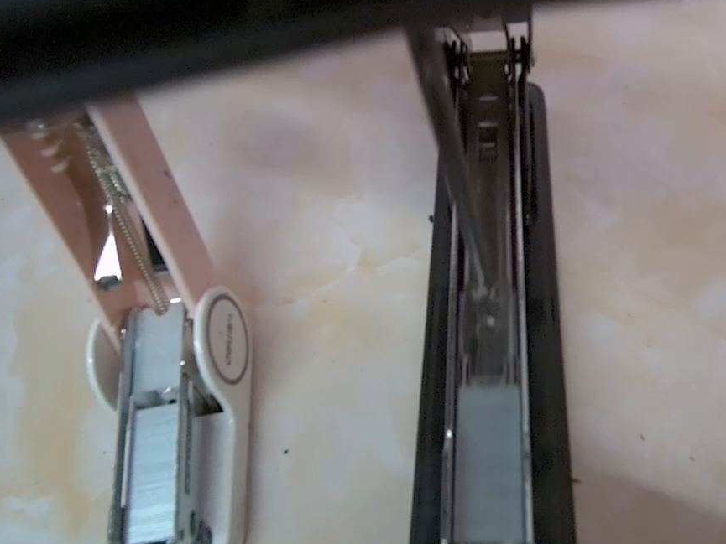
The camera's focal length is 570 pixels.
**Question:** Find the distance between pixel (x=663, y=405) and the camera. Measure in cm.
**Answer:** ~12.4 centimeters

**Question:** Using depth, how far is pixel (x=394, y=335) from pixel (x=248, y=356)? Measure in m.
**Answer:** ~0.037 meters

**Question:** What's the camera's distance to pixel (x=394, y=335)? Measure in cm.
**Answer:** ~15.2 centimeters

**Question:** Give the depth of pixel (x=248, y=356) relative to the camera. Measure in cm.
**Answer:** ~15.6 centimeters

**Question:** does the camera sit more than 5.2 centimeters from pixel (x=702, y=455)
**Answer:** Yes

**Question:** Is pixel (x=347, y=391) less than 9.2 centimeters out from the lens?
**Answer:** No

